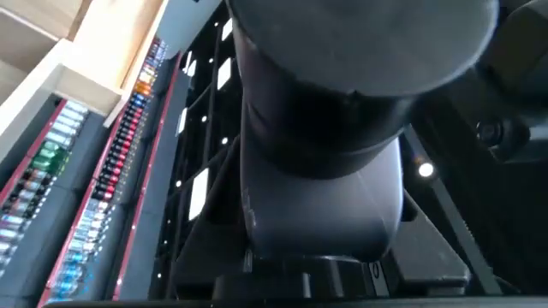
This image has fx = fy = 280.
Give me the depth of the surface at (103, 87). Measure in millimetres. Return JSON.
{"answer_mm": 853}

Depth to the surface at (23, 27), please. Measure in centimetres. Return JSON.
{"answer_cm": 70.2}

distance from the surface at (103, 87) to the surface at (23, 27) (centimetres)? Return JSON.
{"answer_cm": 21.9}

